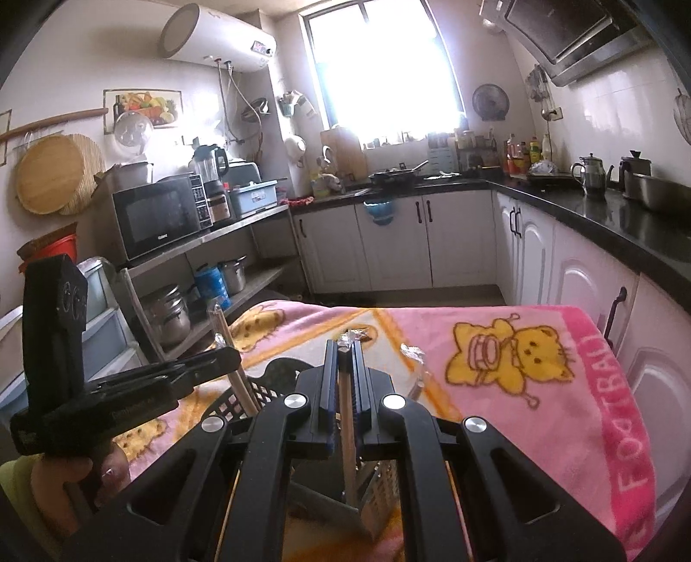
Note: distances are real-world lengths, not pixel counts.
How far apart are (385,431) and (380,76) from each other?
93.22 inches

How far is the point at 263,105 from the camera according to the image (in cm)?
158.6

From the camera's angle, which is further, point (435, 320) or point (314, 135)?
point (314, 135)

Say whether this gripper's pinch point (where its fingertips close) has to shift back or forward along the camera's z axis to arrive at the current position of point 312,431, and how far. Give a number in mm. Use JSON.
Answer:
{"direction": "back", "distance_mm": 59}

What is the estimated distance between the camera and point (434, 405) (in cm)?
30.4

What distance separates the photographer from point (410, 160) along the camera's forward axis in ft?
5.937

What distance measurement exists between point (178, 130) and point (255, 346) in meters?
1.484

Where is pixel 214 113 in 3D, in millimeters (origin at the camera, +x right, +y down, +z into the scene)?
(-901, -1199, 1418)

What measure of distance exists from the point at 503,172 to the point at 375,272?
113.7 cm

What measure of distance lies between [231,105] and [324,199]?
1038mm

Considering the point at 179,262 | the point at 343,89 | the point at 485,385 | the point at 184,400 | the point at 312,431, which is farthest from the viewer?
the point at 343,89

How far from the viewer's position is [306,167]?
79.81 inches

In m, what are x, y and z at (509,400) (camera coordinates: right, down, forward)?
(0.215, 0.150, 0.268)

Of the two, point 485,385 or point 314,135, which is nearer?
point 485,385

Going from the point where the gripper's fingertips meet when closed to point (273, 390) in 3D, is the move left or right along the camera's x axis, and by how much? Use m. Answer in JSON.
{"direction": "left", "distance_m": 0.067}

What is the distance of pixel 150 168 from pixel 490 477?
1.177m

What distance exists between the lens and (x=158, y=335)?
0.818m

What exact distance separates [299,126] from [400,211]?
122.7cm

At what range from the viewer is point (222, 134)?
1.521 metres

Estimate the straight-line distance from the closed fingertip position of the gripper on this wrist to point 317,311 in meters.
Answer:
0.495

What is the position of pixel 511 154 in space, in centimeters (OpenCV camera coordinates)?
(104.7, -80.1, 125.5)

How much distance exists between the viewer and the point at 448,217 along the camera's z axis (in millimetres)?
1390

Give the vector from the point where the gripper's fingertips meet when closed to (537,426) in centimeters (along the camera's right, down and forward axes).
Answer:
(22.9, 13.2, 8.6)

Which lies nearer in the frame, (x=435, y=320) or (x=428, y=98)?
(x=435, y=320)

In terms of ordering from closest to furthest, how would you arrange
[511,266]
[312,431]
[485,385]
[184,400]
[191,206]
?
[312,431]
[485,385]
[184,400]
[191,206]
[511,266]

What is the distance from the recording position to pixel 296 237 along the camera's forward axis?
1.717 meters

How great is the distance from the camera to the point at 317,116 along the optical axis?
1.861 m
